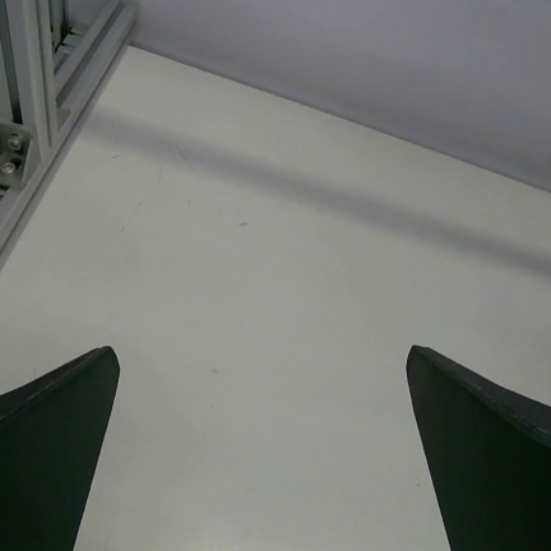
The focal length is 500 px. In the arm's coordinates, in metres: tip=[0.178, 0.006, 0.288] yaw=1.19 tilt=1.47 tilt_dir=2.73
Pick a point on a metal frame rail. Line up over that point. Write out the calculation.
Metal frame rail: pixel (50, 65)
Where the gripper would land: (169, 520)
Error right in the picture ≈ -0.147 m
Error up in the picture ≈ 0.328 m
Picture right, in the arm's axes = (cos(yaw), sin(yaw)) = (cos(1.19), sin(1.19)) = (0.372, 0.928)
Picture up, in the arm's axes = (-sin(yaw), cos(yaw)) = (-0.928, 0.372)
Move = error right × picture right + error up × picture up = -0.147 × (0.372, 0.928) + 0.328 × (-0.928, 0.372) = (-0.359, -0.014) m
Goal = tip + move = (0.178, 0.006) + (-0.359, -0.014) = (-0.181, -0.008) m
Distance to move = √((-0.359)² + (-0.014)²) = 0.359 m
Lined up before the move (within 0.02 m)? 0.359 ≥ 0.02, so no
